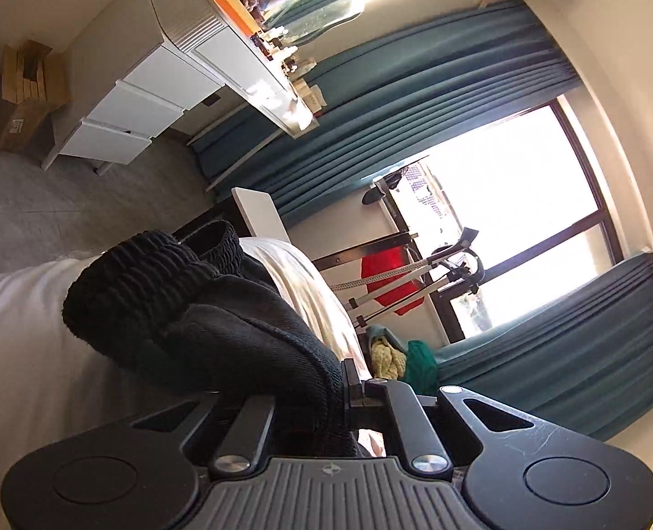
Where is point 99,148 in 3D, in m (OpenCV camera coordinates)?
(-0.828, -0.440, 0.988)

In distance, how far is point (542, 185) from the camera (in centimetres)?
193.7

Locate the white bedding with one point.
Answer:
(20,331)

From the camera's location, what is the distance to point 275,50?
55.13 inches

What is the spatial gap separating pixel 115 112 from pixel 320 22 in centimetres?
109.0

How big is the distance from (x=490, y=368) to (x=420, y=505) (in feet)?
7.061

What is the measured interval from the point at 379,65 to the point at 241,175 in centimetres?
110.2

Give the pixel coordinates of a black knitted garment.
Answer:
(202, 312)

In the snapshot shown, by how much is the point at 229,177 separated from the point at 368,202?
2.871 feet

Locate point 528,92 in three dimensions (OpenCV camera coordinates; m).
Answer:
(1.269, -1.130, 1.688)

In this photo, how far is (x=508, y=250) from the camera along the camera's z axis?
6.621ft

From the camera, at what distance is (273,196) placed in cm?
200.7

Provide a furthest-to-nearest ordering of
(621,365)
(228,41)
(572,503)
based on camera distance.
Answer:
1. (621,365)
2. (228,41)
3. (572,503)

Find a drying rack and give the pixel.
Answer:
[419,277]

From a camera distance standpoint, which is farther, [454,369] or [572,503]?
[454,369]

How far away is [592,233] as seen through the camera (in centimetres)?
184.8

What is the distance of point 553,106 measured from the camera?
182.2cm

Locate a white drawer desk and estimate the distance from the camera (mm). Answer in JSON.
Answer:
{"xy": [147, 101], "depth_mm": 928}

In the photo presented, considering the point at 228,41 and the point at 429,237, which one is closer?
the point at 228,41

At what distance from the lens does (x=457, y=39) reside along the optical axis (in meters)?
1.726

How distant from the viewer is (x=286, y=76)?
1.503 meters
